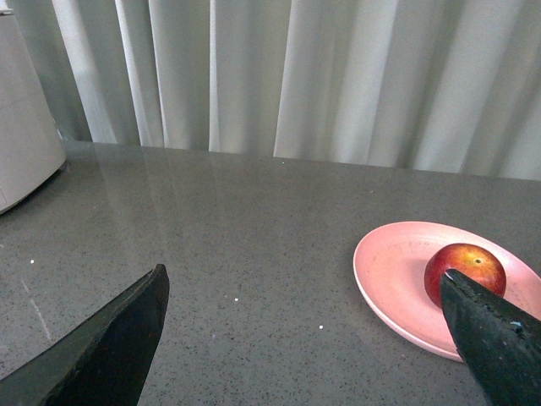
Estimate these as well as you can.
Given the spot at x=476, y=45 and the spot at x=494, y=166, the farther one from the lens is the spot at x=494, y=166.
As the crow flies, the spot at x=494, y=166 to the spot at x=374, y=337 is 56.1 cm.
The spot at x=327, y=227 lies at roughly 53.9 cm from the camera.
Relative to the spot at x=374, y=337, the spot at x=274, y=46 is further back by 29.2 cm.
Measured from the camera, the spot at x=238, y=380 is 31.8 cm away.
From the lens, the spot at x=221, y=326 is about 37.1 cm away.
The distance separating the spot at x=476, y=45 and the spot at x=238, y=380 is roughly 64.5 cm.
